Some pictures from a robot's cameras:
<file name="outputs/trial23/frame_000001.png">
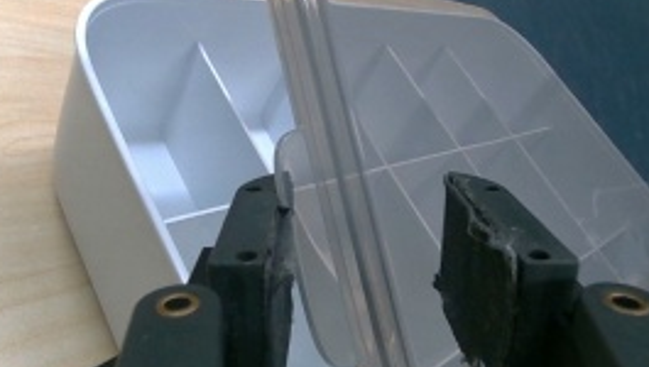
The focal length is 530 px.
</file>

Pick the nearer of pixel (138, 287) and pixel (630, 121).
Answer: Pixel (138, 287)
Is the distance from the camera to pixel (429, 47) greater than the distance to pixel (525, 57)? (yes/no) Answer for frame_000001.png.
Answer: No
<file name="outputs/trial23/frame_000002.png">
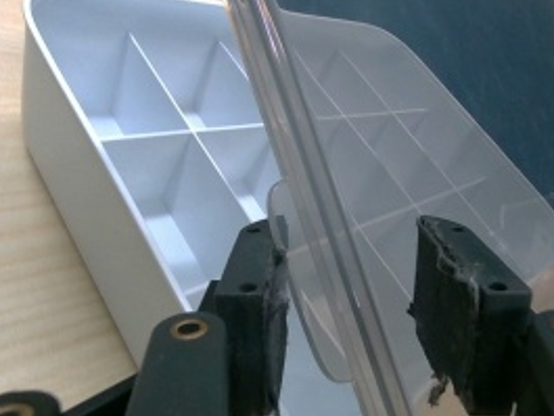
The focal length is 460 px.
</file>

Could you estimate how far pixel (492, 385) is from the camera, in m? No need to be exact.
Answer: 0.07 m
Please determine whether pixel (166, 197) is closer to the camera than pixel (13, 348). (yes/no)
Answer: No
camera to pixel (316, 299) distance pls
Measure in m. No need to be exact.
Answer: 0.11 m
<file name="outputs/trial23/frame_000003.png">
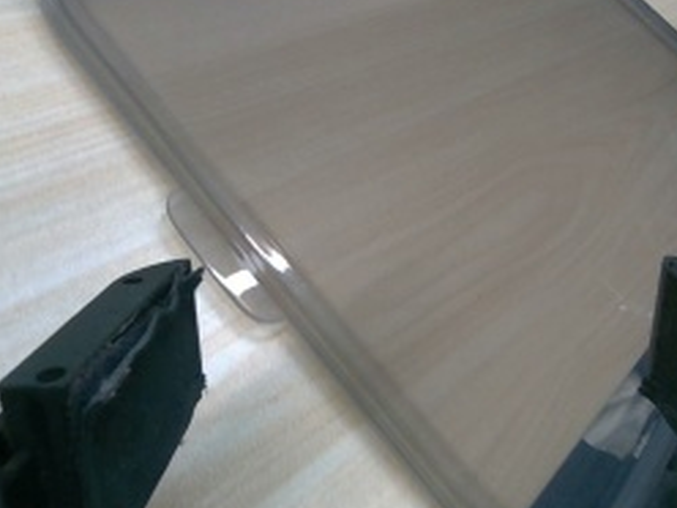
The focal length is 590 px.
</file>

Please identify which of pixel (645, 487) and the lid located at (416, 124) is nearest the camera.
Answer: Pixel (645, 487)
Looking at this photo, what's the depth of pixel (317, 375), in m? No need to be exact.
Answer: 0.15 m
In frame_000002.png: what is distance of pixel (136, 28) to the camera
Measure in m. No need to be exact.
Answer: 0.27 m
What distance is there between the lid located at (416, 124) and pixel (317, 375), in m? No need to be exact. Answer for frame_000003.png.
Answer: 0.11 m
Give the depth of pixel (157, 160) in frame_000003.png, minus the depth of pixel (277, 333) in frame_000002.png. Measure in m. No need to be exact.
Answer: 0.08 m
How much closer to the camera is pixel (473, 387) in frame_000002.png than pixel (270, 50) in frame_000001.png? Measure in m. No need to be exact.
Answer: 0.18 m
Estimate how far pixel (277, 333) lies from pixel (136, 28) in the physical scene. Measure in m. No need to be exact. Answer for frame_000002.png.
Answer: 0.23 m
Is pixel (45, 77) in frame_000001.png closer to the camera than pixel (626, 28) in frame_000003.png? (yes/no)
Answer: Yes
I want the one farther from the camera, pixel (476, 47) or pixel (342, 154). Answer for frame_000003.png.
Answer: Pixel (476, 47)
